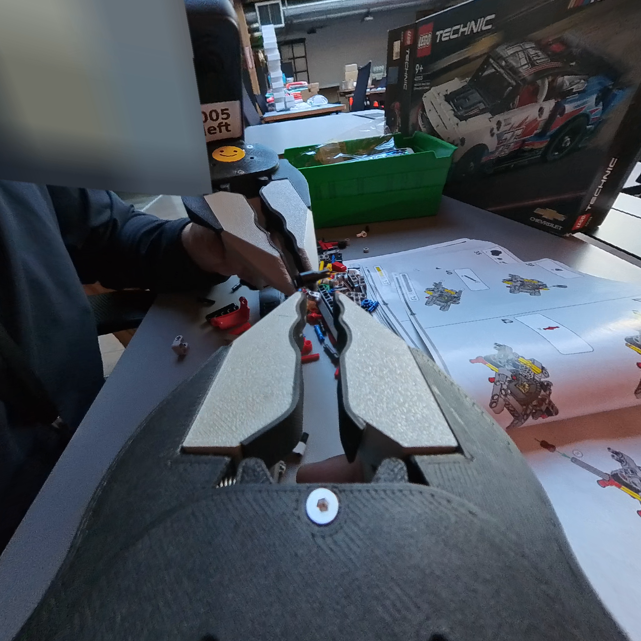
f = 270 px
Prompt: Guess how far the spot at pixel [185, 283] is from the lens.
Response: 36 cm.

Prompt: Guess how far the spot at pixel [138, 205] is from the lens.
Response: 352 cm.

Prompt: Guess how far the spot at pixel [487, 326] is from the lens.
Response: 22 cm.

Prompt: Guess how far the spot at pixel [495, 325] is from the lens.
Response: 22 cm.

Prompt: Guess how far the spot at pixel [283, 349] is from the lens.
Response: 9 cm.

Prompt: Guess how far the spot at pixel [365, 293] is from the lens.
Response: 32 cm.

